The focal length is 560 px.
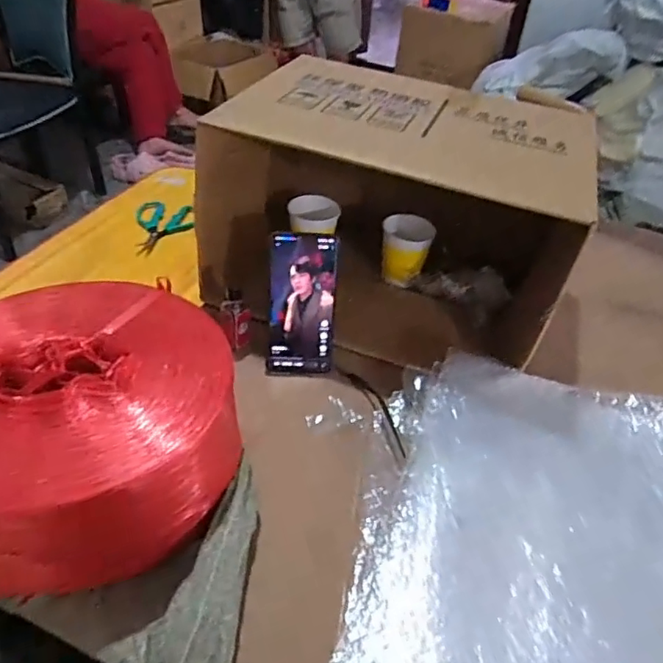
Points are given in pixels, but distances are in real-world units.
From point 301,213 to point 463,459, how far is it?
398 millimetres

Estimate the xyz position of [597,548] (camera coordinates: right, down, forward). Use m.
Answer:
(0.242, 0.197, 0.509)

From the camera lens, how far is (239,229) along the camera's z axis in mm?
718

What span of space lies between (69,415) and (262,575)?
11.03 inches

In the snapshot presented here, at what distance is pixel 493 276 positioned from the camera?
0.717 metres

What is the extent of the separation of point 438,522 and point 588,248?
0.561 meters

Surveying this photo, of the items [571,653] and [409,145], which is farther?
[409,145]

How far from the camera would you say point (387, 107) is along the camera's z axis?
0.658 m

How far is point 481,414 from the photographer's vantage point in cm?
59.6

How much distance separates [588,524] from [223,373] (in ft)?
1.205

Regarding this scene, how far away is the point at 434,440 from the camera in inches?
22.42

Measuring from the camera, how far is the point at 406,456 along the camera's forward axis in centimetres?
56.1

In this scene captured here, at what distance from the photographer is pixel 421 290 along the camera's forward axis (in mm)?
772

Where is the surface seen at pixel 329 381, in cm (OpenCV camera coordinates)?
(-0.2, 5.8, 64.8)

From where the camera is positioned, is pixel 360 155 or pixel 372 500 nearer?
pixel 372 500

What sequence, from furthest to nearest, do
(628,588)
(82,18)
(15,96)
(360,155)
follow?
(82,18)
(15,96)
(360,155)
(628,588)

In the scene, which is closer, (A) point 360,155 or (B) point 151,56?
(A) point 360,155

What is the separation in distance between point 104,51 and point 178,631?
2.619m

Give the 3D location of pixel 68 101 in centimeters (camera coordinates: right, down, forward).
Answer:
(-101.9, -89.3, 217.4)

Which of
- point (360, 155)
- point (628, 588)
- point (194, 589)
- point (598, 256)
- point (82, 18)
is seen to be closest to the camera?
point (194, 589)

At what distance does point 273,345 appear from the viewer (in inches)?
25.78

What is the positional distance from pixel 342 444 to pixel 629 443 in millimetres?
307

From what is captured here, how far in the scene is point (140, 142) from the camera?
8.559 feet
